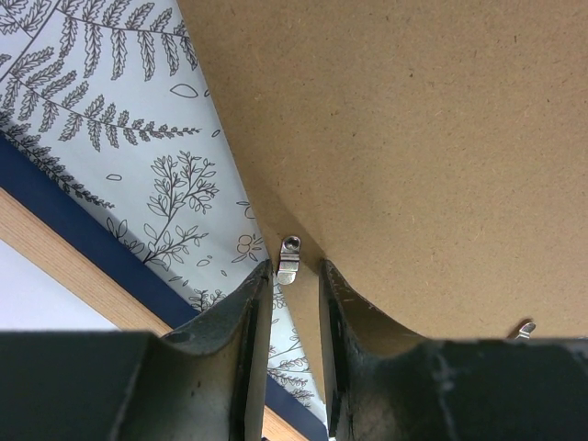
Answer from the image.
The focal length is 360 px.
the spot at (x=256, y=60) observed depth ... 11.1 centimetres
less depth (the spot at (x=402, y=329) vs the spot at (x=480, y=40)) ... The spot at (x=402, y=329)
depth reading for the spot at (x=429, y=48) ... 11.3 centimetres
excess range of the spot at (x=470, y=216) relative to the spot at (x=65, y=84) ... 3.7 centimetres
depth of the spot at (x=524, y=251) ... 15.8 centimetres
the spot at (x=470, y=216) / the spot at (x=256, y=60) distance ... 10.2 centimetres
